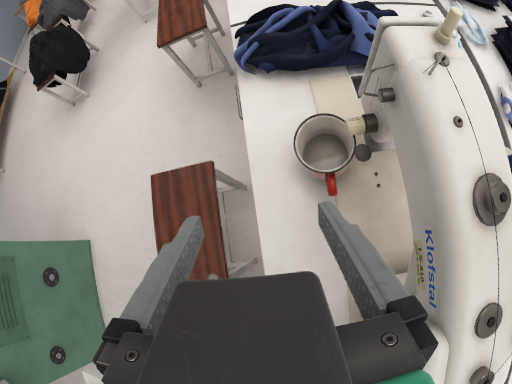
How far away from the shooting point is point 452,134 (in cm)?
14.2

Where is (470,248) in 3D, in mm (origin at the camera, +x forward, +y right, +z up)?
(130, 160, -42)

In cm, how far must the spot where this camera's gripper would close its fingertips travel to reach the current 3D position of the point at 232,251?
107.4

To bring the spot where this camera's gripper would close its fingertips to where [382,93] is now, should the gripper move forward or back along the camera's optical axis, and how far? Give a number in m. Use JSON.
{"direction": "forward", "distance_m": 0.025}

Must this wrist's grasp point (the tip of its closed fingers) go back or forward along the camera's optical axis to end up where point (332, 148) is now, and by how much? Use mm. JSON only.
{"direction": "forward", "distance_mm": 228}

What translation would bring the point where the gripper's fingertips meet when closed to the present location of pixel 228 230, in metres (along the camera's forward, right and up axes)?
(1.047, -0.141, -0.174)

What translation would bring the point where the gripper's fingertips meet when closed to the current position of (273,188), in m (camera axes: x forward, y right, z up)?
(0.249, 0.027, 0.026)

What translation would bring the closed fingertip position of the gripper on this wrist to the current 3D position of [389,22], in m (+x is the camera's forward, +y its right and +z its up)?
(0.003, 0.125, 0.182)

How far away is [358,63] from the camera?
15.48 inches

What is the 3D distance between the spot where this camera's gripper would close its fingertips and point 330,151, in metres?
0.274

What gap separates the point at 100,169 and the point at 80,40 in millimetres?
1138

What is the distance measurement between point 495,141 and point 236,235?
3.747 ft

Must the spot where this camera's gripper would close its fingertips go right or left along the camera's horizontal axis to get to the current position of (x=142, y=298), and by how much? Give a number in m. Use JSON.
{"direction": "left", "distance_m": 0.049}

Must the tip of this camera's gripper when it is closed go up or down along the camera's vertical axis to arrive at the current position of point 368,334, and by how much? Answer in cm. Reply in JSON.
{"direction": "down", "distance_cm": 1.7}

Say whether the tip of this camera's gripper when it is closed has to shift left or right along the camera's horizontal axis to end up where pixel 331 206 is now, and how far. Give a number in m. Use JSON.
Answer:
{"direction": "right", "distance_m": 0.046}

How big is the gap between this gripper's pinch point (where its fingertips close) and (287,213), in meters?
0.244

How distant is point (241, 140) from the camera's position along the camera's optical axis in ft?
4.123

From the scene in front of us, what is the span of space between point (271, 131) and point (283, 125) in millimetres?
24

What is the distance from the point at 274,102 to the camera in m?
0.435

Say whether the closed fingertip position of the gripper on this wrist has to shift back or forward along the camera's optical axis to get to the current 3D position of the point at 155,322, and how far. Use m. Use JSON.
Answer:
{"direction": "back", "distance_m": 0.088}
